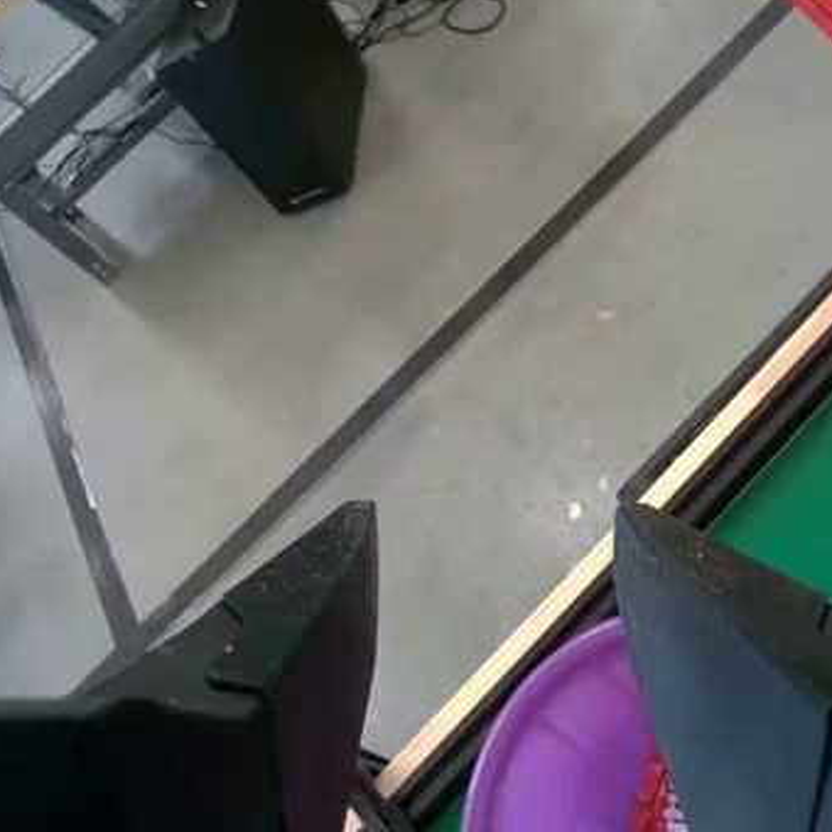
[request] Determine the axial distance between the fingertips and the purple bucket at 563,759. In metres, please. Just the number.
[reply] 0.151
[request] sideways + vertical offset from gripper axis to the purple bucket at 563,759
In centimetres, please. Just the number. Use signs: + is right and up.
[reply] [+4.4, -18.7]
